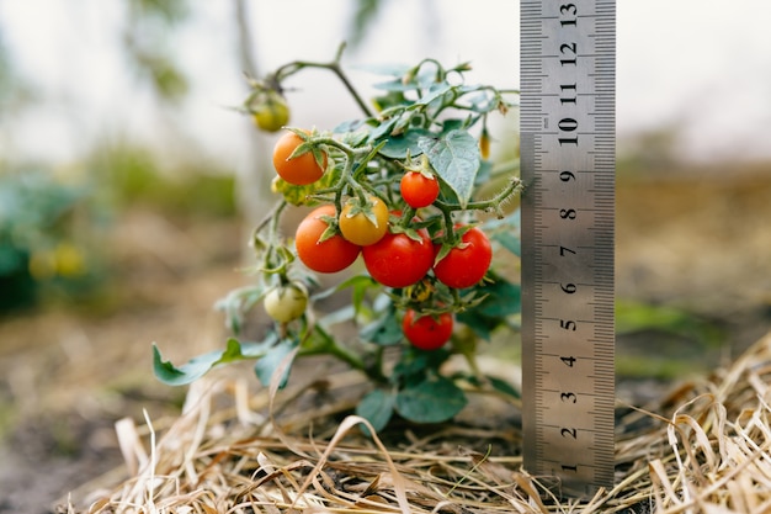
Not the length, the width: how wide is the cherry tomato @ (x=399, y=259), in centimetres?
Close to 1.7 centimetres.

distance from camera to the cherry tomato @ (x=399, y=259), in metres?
Maybe 0.263 metres.

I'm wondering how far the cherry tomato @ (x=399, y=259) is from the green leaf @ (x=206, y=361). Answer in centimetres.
Around 7.5 centimetres.

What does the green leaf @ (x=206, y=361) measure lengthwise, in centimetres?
3.5 centimetres end to end.

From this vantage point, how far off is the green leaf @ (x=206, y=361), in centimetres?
30.2 centimetres or so.

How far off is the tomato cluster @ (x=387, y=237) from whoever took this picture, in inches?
10.4 inches.

